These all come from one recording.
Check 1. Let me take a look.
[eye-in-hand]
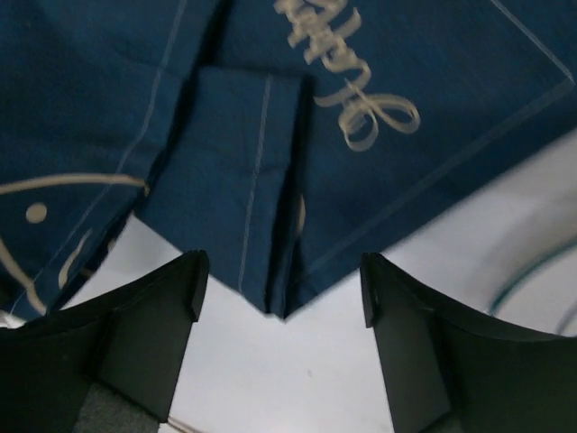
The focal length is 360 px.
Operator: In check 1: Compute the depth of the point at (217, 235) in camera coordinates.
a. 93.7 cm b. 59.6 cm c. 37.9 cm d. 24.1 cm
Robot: d
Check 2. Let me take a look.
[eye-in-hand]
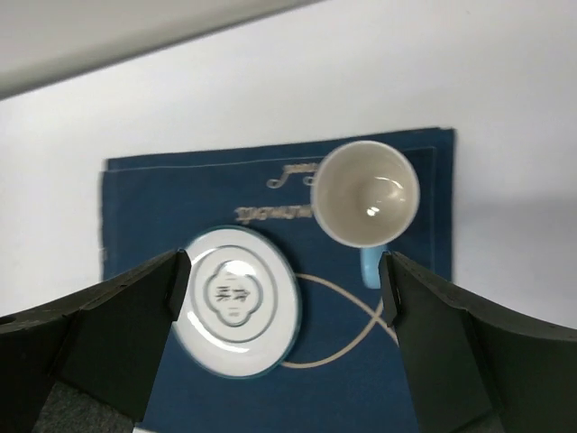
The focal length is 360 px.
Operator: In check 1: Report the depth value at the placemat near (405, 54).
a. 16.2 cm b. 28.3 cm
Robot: a
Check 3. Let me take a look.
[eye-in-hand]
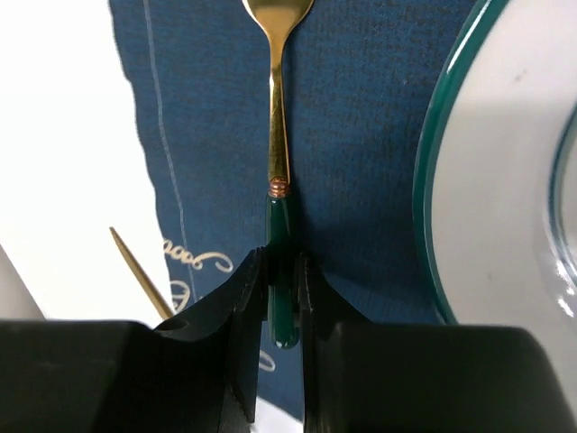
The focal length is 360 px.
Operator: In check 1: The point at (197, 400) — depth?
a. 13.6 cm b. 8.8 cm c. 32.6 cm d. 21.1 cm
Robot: c
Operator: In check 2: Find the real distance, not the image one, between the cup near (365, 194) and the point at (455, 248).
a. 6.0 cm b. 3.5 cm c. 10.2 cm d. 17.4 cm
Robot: c
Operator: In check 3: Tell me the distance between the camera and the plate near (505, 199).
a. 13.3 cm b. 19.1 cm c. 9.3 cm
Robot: c
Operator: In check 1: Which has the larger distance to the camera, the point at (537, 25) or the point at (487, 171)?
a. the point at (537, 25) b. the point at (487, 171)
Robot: b
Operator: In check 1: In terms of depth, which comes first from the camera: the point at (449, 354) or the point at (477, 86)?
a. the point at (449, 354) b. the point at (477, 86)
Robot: a
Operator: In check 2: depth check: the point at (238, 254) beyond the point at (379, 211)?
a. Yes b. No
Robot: a
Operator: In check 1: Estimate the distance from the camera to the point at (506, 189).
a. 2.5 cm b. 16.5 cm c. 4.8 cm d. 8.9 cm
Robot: b
